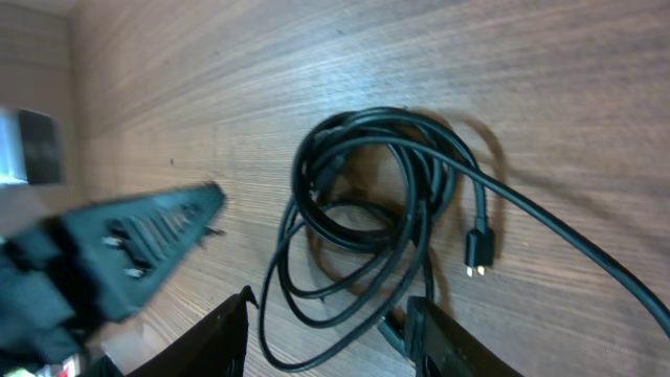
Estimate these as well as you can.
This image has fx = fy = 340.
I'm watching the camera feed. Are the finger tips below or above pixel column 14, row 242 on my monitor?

below

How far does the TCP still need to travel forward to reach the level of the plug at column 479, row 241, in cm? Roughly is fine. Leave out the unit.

9

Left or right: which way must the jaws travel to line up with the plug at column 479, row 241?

right

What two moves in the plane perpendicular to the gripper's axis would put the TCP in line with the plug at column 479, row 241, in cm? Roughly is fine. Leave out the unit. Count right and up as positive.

[8, -3]

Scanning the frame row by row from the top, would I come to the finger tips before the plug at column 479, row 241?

no

